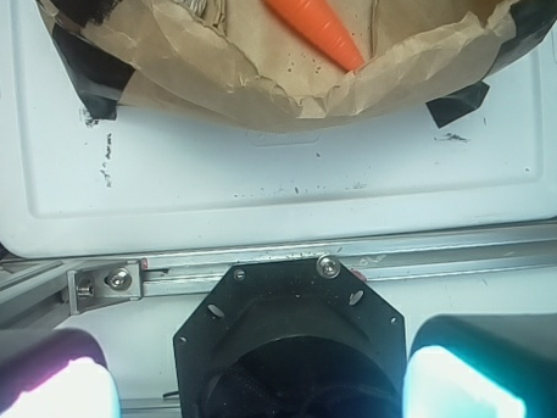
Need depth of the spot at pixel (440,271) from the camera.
29.2 cm.
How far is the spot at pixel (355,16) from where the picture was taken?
26.8 cm.
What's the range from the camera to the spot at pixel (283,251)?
28.2 cm.
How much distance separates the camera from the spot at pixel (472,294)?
29.5 cm.
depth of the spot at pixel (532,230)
29.3 cm.
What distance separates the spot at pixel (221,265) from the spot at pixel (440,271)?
15.6 cm.
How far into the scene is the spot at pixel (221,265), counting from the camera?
28.3 cm.
